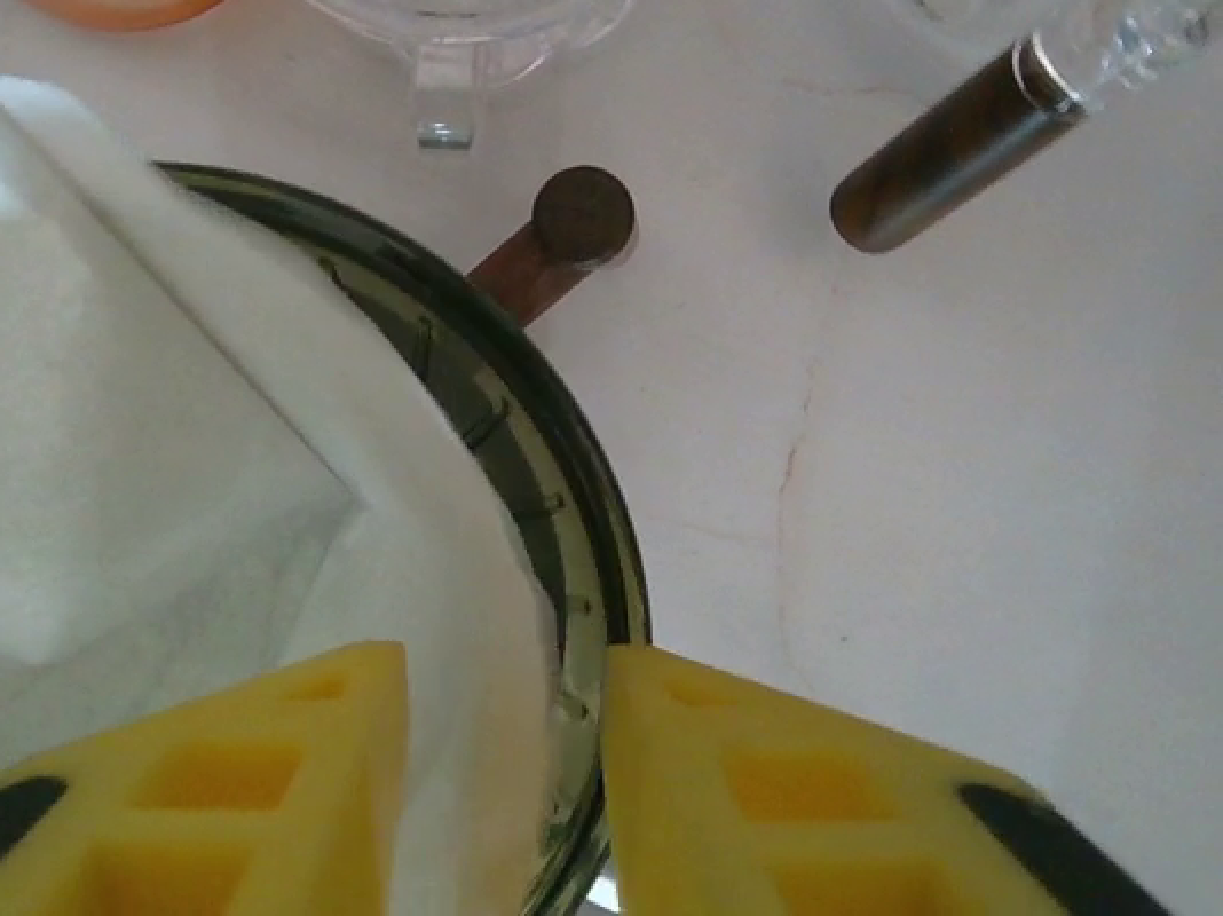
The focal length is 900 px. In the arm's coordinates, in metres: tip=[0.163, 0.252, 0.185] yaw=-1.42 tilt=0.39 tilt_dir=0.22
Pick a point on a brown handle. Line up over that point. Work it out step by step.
Brown handle: at (958, 161)
Where the gripper would land: (519, 438)
Offset right in the image: about 0.092 m
Offset up in the image: about 0.071 m
Image right, in the arm's axes = (cos(yaw), sin(yaw)) = (cos(-1.42), sin(-1.42)) = (0.150, -0.989)
Image up, in the arm's axes = (-sin(yaw), cos(yaw)) = (0.989, 0.150)
Move = offset right * image right + offset up * image up = 0.092 * (0.150, -0.989) + 0.071 * (0.989, 0.150) = (0.084, -0.080) m
Target = tip + move = (0.163, 0.252) + (0.084, -0.080) = (0.247, 0.172) m
Length of the move = sqrt(0.084^2 + (-0.080)^2) = 0.116 m
Lined up already (within 0.02 m)? 0.116 >= 0.02, so no
